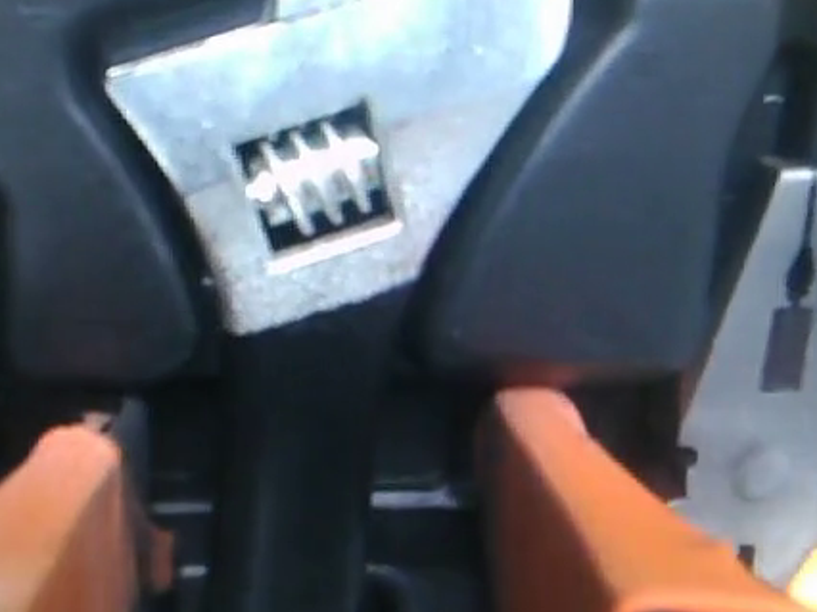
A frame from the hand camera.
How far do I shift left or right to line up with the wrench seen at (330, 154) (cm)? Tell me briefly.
About 0.1 centimetres to the right, I think.
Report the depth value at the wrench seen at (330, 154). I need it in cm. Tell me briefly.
That's 9.9 centimetres.
